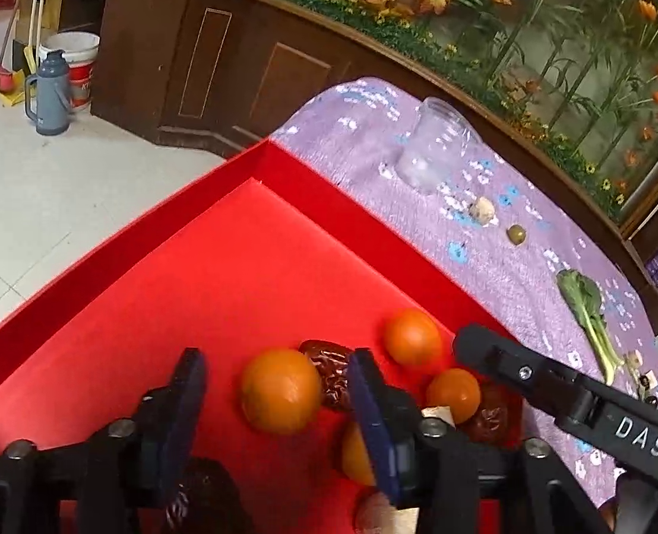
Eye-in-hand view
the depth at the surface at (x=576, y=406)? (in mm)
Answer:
92 mm
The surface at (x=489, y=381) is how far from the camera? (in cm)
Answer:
21 cm
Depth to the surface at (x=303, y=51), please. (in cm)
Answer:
114 cm
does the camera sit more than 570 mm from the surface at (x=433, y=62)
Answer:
yes
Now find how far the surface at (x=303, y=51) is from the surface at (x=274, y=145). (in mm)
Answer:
1153 mm
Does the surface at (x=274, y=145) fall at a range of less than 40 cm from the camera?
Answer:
yes
